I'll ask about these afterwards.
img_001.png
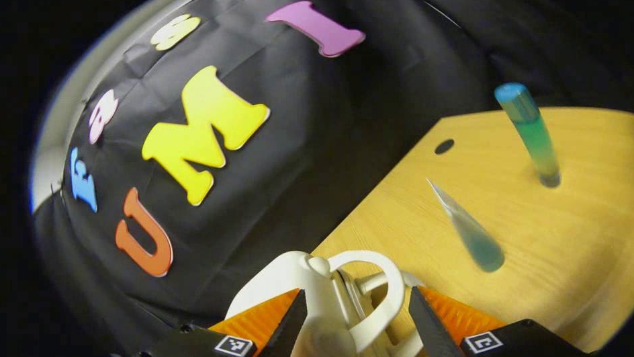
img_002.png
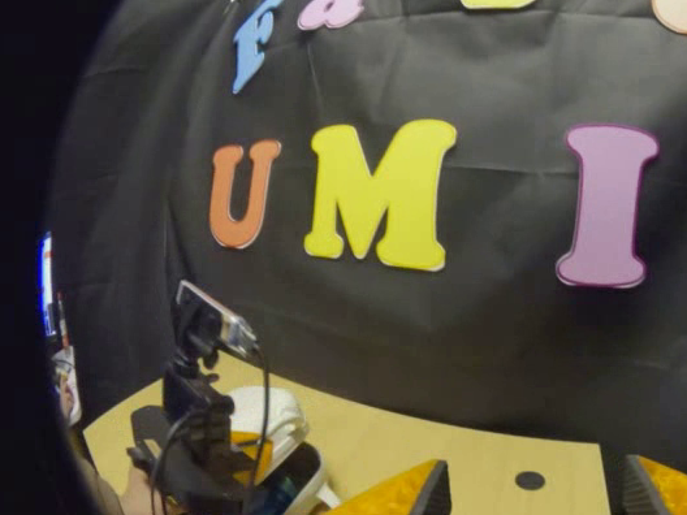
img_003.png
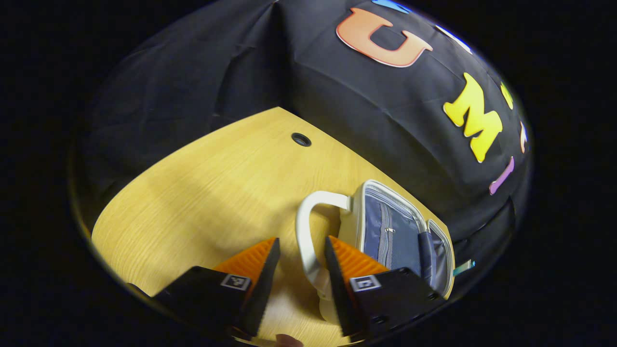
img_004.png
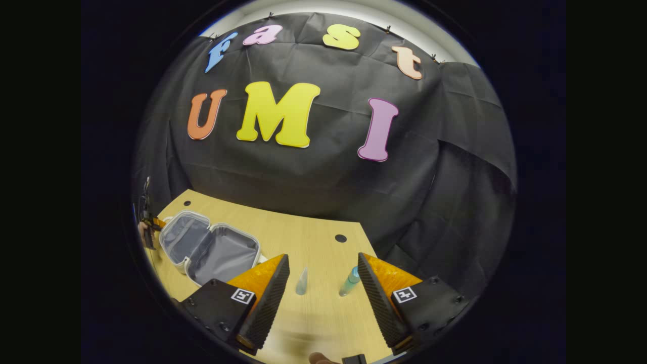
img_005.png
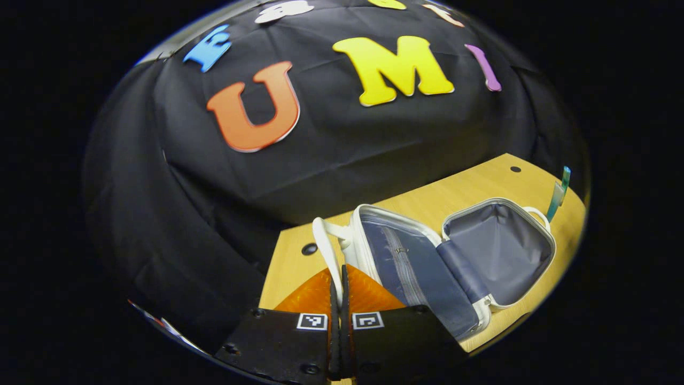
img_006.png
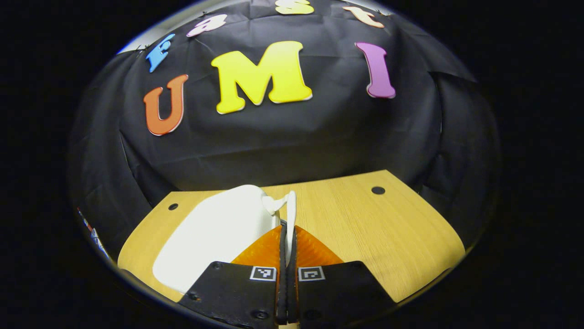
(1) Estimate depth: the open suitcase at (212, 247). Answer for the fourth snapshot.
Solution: It's 42.4 centimeters away.
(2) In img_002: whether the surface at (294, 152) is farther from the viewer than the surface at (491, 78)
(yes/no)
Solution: yes
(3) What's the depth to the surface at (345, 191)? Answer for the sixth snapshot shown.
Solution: Depth: 51.4 centimeters.
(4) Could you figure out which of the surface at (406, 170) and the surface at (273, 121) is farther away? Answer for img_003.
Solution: It would be the surface at (406, 170).
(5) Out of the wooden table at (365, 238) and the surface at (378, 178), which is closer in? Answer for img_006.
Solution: Should be the wooden table at (365, 238).
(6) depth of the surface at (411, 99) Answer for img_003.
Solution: It's 30.0 centimeters away.
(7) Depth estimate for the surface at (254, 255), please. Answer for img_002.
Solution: The depth is 102.9 centimeters.
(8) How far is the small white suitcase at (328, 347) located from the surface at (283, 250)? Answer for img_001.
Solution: Close to 45.2 centimeters.
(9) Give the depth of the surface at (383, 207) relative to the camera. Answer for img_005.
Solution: 50.2 centimeters or so.
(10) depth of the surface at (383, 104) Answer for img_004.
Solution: It's about 57.4 centimeters away.
